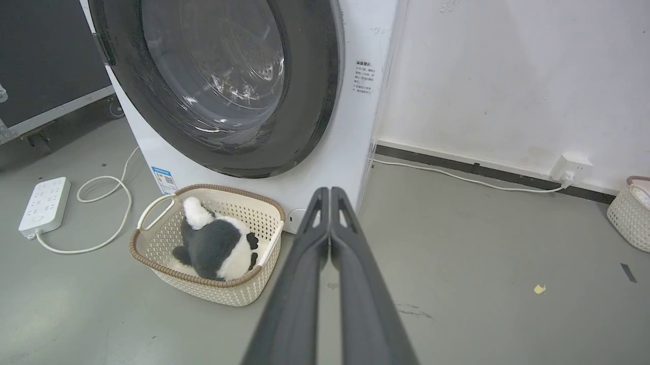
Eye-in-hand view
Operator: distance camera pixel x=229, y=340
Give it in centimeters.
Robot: 51
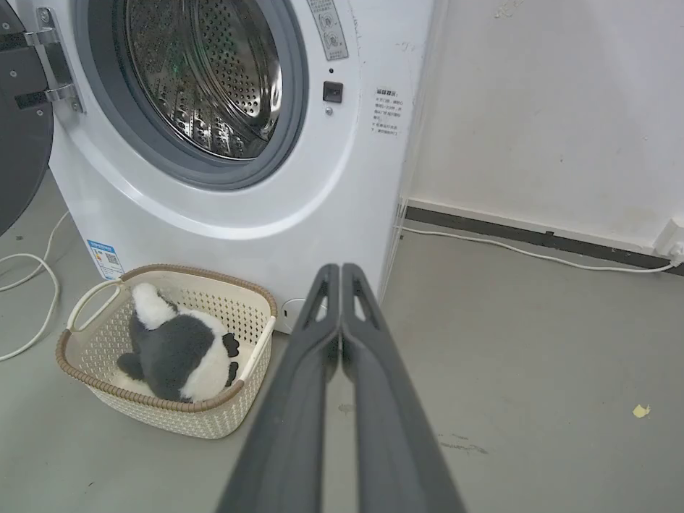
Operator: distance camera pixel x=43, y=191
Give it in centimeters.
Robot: 109
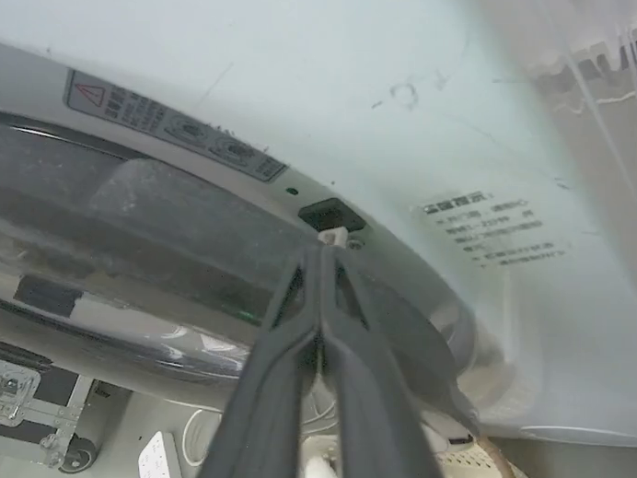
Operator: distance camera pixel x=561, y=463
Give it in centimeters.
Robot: 50
